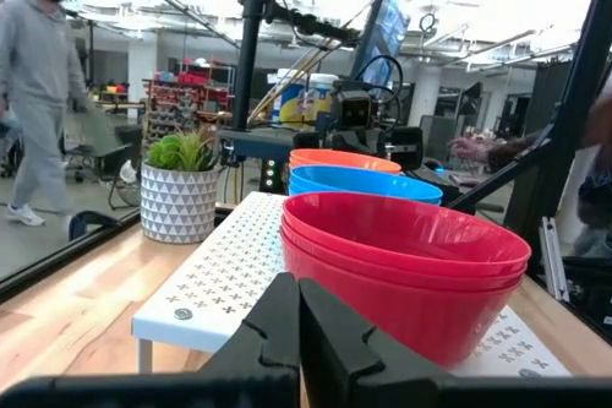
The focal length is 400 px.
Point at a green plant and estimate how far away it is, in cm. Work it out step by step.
Pixel: (181, 153)
Opposite edges: (149, 151), (212, 151)
Size in the image = 212 - 149 = 63 px
True size ≈ 10.7 cm
Distance = focal length * true size / size in the image = 400 * 10.7 / 63 = 67.9 cm
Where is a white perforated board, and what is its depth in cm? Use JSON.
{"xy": [190, 316], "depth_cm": 20.5}
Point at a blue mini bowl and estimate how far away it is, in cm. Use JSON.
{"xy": [344, 175], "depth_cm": 38.3}
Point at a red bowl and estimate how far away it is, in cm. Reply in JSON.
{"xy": [406, 234], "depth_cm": 25.0}
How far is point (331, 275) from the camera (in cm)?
16.3
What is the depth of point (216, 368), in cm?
6.0
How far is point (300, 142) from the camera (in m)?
0.627
